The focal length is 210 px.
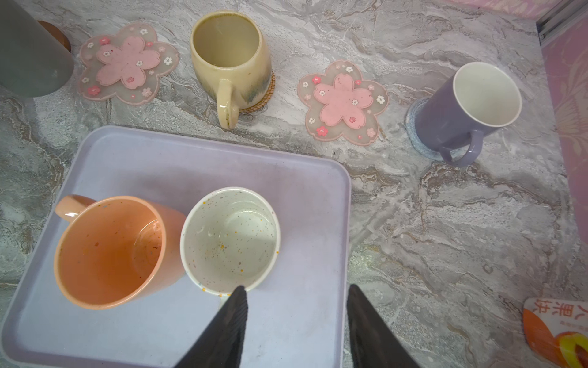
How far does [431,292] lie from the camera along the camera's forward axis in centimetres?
27.7

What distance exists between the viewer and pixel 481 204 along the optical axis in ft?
1.032

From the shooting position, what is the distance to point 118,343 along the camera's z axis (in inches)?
9.34

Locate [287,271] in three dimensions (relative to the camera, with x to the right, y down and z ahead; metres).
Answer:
(-0.009, 0.110, 0.270)

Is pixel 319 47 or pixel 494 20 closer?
pixel 319 47

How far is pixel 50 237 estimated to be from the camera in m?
0.259

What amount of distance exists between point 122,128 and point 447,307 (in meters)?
0.503

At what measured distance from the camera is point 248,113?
33.1 centimetres

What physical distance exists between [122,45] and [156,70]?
7.6cm

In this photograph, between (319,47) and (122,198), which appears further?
(319,47)

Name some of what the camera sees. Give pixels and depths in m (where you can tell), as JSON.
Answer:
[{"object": "speckled white mug", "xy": [231, 239], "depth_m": 0.270}, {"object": "peach-orange mug", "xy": [107, 251], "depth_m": 0.219}, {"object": "lavender mug", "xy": [470, 109]}, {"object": "rounded beige mug", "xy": [231, 60]}, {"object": "pale blue knitted coaster", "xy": [414, 137], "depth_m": 0.332}, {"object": "lavender tray", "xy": [303, 335], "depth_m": 0.251}]

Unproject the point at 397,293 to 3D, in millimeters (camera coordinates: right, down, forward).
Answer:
(137, 139, 274)

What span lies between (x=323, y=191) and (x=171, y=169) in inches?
8.70

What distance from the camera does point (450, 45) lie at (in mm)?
397

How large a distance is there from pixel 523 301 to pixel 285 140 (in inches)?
15.41

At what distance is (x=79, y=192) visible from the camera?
27.8 centimetres

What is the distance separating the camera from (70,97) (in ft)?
1.040

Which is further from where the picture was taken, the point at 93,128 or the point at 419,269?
the point at 93,128
